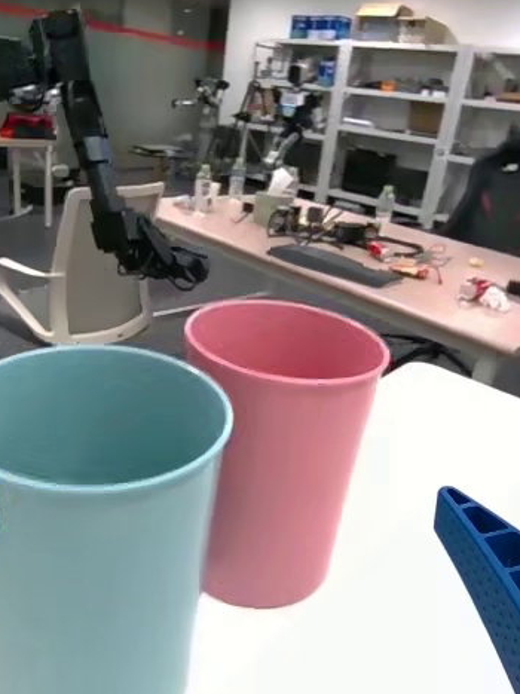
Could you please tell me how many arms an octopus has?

An octopus has eight arms.

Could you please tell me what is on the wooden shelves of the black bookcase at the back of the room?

The shelves are light grey, not black; they hold boxes and other items.

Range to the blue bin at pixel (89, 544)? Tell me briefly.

The blue bin at pixel (89, 544) sits about 28 centimetres away.

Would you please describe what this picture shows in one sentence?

Two plastic bins, one light blue and one pink, stand on a white table in a workshop-like room with a black robot arm, an office chair, a cluttered desk and metal shelves behind them.

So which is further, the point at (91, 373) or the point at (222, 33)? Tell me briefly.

Farther: the point at (222, 33)

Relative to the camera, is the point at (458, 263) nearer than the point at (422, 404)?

No.

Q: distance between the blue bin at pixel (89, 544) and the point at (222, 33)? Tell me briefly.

906 centimetres

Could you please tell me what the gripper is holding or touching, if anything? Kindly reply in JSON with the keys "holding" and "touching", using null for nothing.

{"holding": null, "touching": null}

